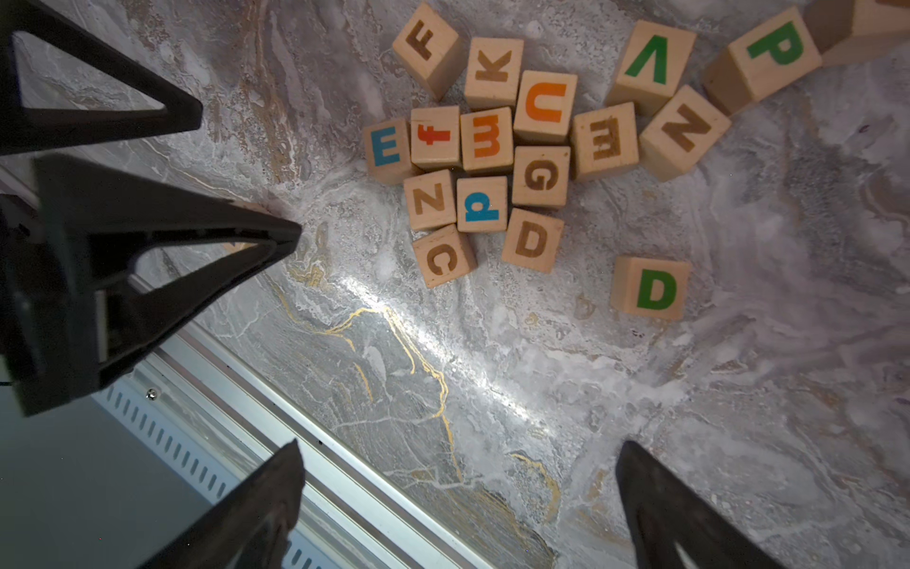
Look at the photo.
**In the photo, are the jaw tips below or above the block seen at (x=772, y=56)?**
In the photo, the jaw tips are below the block seen at (x=772, y=56).

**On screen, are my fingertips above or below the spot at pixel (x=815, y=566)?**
In the photo, the fingertips are above the spot at pixel (x=815, y=566).

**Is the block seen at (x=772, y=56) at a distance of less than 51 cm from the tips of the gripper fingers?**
yes

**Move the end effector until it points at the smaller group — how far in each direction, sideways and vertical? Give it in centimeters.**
I'd say 5.0 cm right and 7.0 cm up.

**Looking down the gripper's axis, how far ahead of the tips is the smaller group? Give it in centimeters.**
Estimated 12.6 cm.

